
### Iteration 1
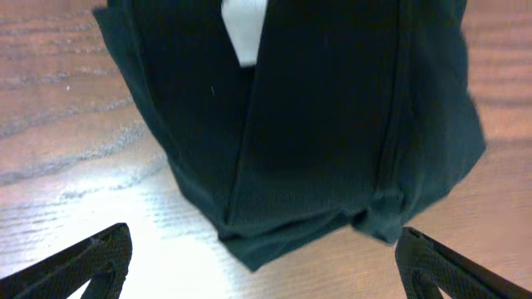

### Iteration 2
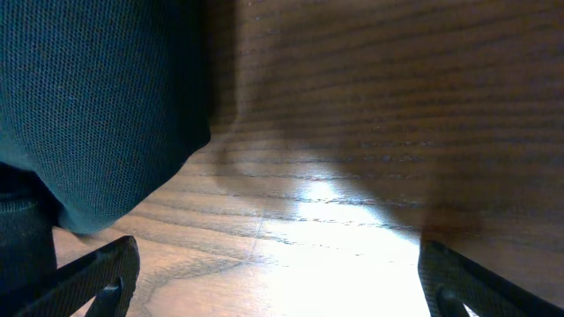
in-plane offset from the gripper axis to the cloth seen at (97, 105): 0.051 m left, 0.051 m up.
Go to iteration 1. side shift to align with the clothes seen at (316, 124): 0.023 m right.
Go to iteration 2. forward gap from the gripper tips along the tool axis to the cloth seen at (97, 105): 0.007 m.
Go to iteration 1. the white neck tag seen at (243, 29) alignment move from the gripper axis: 0.008 m left, 0.070 m up.
